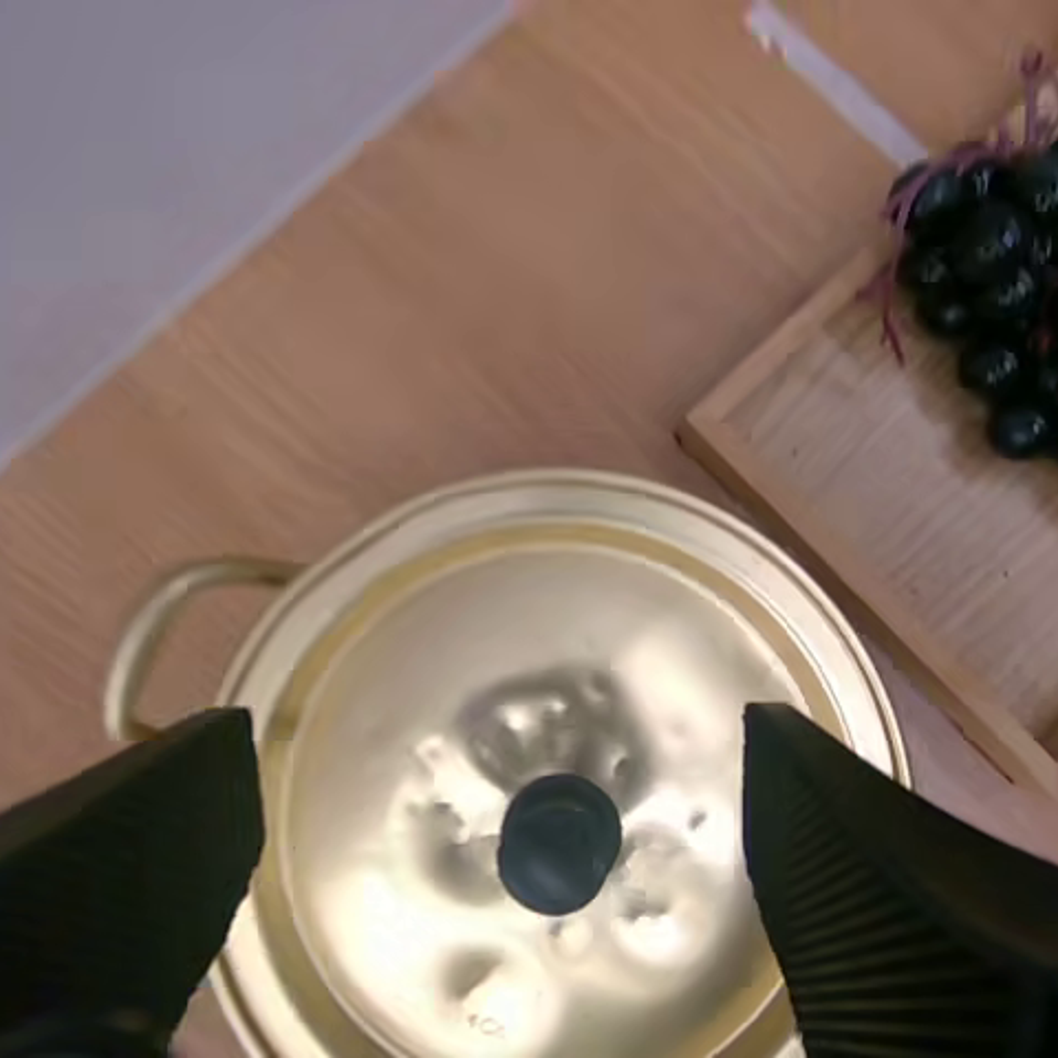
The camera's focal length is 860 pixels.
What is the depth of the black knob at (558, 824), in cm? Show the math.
True size ≈ 3.1 cm
Edges: (558, 774), (558, 915)
Size in pixels = 915 - 774 = 141 px
Depth = focal length * true size / size in pixels = 860 * 3.1 / 141 = 18.9 cm
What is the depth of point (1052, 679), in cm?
27.2
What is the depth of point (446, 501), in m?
0.21
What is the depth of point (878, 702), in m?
0.21
